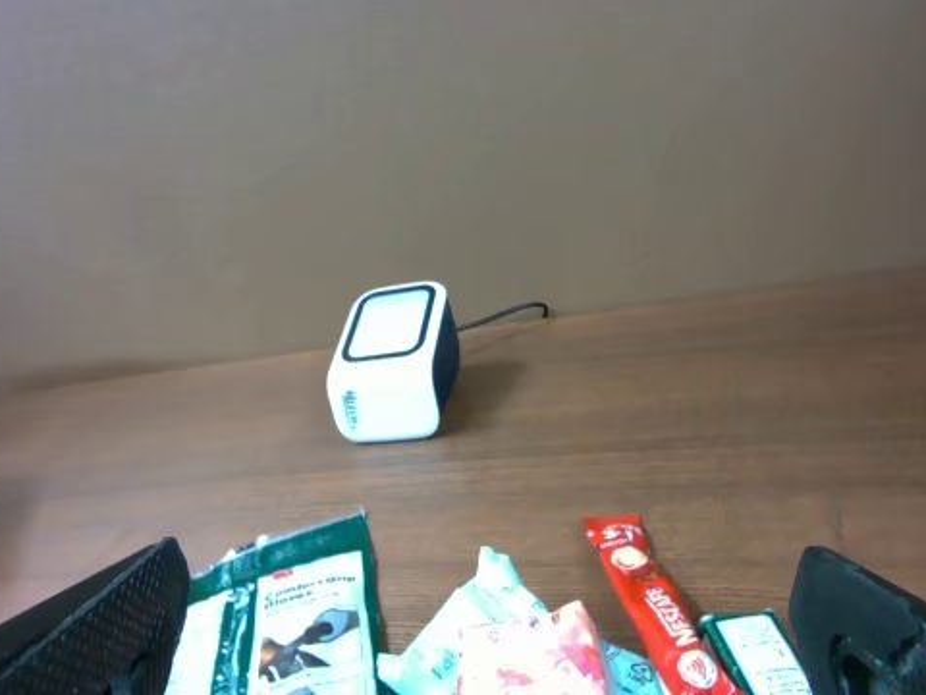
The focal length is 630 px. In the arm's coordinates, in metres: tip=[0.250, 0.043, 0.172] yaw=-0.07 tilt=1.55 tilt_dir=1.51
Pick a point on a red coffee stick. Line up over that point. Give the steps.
Red coffee stick: at (681, 655)
Going straight down, the gripper lands: below the image
Gap right in the image ≈ 0.041 m
Gap up in the image ≈ 0.095 m
Image right, in the arm's axes = (cos(yaw), sin(yaw)) = (cos(-0.07), sin(-0.07)) = (0.998, -0.070)
Image up, in the arm's axes = (-sin(yaw), cos(yaw)) = (0.070, 0.998)
Move = gap right · image right + gap up · image up = 0.041 · (0.998, -0.070) + 0.095 · (0.070, 0.998) = (0.048, 0.092) m
Goal = tip + move = (0.250, 0.043) + (0.048, 0.092) = (0.298, 0.135) m
Length of the move = √(0.048² + 0.092²) = 0.104 m
Lined up before the move (within 0.02 m)? 0.104 ≥ 0.02, so no
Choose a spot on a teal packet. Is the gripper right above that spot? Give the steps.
Teal packet: at (278, 636)
Going straight down, the gripper lands: below the image
Gap right in the image ≈ -0.150 m
Gap up in the image ≈ 0.151 m
Image right, in the arm's axes = (cos(yaw), sin(yaw)) = (cos(-0.07), sin(-0.07)) = (0.998, -0.070)
Image up, in the arm's axes = (-sin(yaw), cos(yaw)) = (0.070, 0.998)
Move = gap right · image right + gap up · image up = -0.150 · (0.998, -0.070) + 0.151 · (0.070, 0.998) = (-0.139, 0.161) m
Goal = tip + move = (0.250, 0.043) + (-0.139, 0.161) = (0.111, 0.204) m
Length of the move = √((-0.139)² + 0.161²) = 0.213 m
Lined up (within 0.02 m)? 0.213 ≥ 0.02, so no
